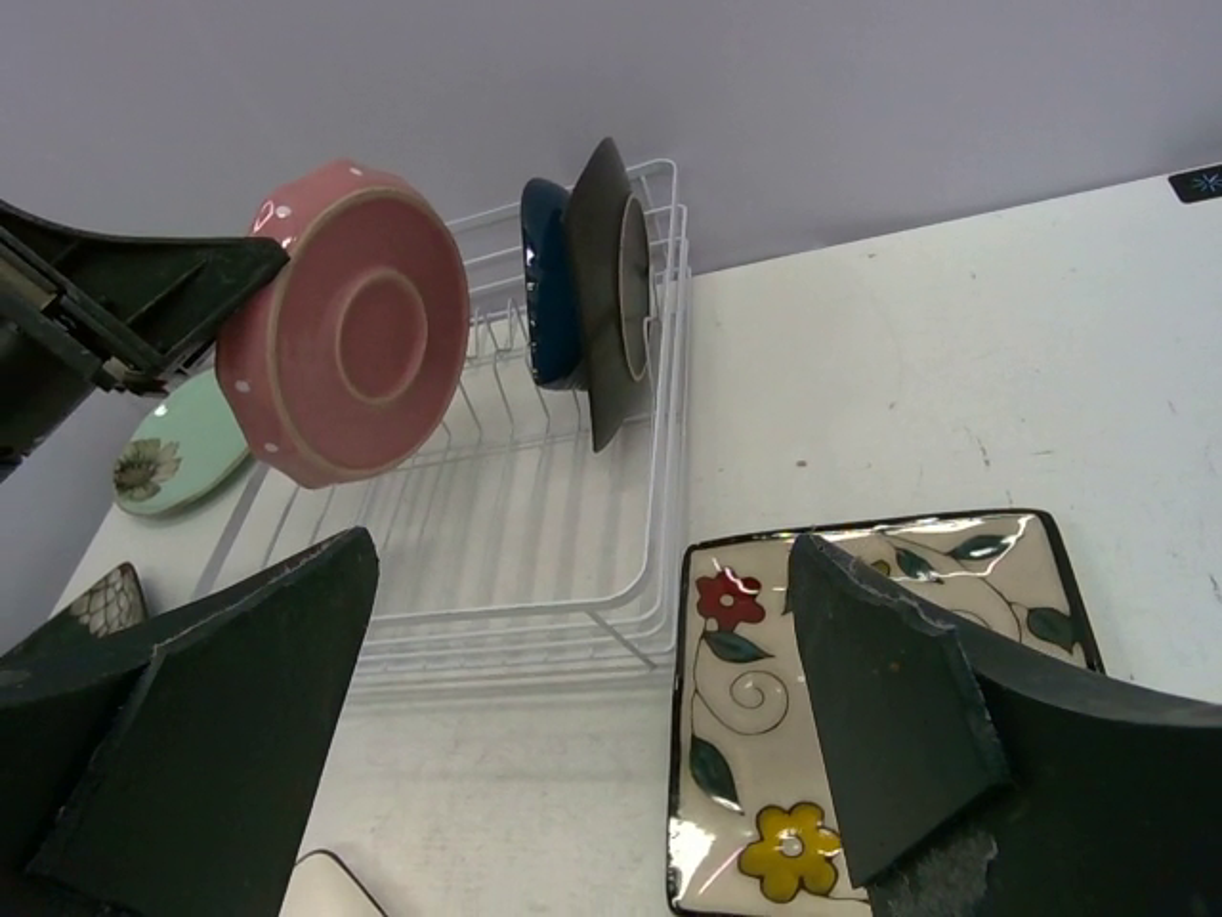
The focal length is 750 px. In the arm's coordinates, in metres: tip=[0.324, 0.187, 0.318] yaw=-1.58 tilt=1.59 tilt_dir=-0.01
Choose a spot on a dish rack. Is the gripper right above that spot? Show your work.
Dish rack: pixel (527, 549)
Going straight down, the gripper lands at: (824, 867)
Error right in the image ≈ -0.175 m
Error up in the image ≈ 0.223 m
Image right, in the arm's axes = (cos(yaw), sin(yaw)) = (cos(-1.58), sin(-1.58)) = (-0.009, -1.000)
Image up, in the arm's axes = (-sin(yaw), cos(yaw)) = (1.000, -0.009)
Move = error right * image right + error up * image up = -0.175 * (-0.009, -1.000) + 0.223 * (1.000, -0.009) = (0.225, 0.173) m
Goal = tip + move = (0.324, 0.187) + (0.225, 0.173) = (0.549, 0.360) m
Distance to move = sqrt(0.225^2 + 0.173^2) = 0.284 m
Lined up (within 0.02 m)? 0.284 >= 0.02, so no
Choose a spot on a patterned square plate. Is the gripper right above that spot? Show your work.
Patterned square plate: pixel (753, 849)
Going straight down, the gripper lands at: (824, 867)
Error right in the image ≈ -0.032 m
Error up in the image ≈ 0.011 m
Image right, in the arm's axes = (cos(yaw), sin(yaw)) = (cos(-1.58), sin(-1.58)) = (-0.009, -1.000)
Image up, in the arm's axes = (-sin(yaw), cos(yaw)) = (1.000, -0.009)
Move = error right * image right + error up * image up = -0.032 * (-0.009, -1.000) + 0.011 * (1.000, -0.009) = (0.011, 0.032) m
Goal = tip + move = (0.324, 0.187) + (0.011, 0.032) = (0.335, 0.219) m
Distance to move = sqrt(0.011^2 + 0.032^2) = 0.034 m
Lined up (within 0.02 m)? 0.034 >= 0.02, so no
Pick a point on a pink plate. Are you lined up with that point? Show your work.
Pink plate: pixel (340, 362)
Going straight down, the gripper lands at: (824, 867)
Error right in the image ≈ -0.196 m
Error up in the image ≈ 0.232 m
Image right, in the arm's axes = (cos(yaw), sin(yaw)) = (cos(-1.58), sin(-1.58)) = (-0.009, -1.000)
Image up, in the arm's axes = (-sin(yaw), cos(yaw)) = (1.000, -0.009)
Move = error right * image right + error up * image up = -0.196 * (-0.009, -1.000) + 0.232 * (1.000, -0.009) = (0.234, 0.194) m
Goal = tip + move = (0.324, 0.187) + (0.234, 0.194) = (0.558, 0.381) m
Distance to move = sqrt(0.234^2 + 0.194^2) = 0.304 m
Lined up (within 0.02 m)? 0.304 >= 0.02, so no
